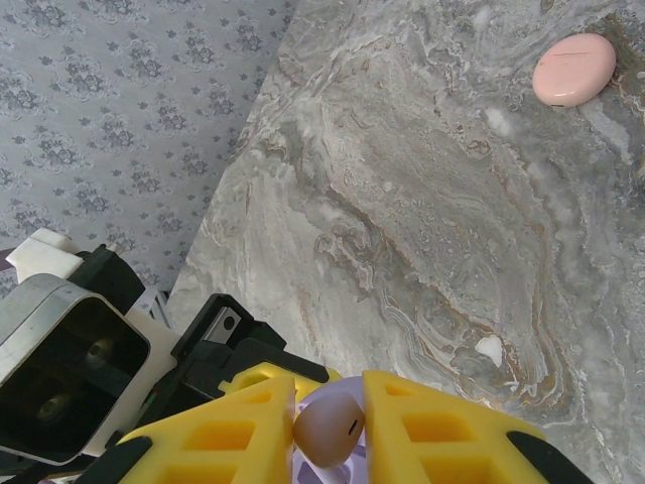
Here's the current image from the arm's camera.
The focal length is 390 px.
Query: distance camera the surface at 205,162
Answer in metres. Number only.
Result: 0.704
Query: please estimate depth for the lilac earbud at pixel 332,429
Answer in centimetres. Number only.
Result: 9.0
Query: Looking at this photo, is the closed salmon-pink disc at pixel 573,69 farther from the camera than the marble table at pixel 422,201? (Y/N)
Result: N
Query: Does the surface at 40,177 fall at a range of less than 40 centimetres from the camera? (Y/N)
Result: N
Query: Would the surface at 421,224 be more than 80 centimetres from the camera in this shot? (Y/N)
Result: N
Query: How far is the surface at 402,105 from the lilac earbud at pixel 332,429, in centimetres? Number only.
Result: 36.9
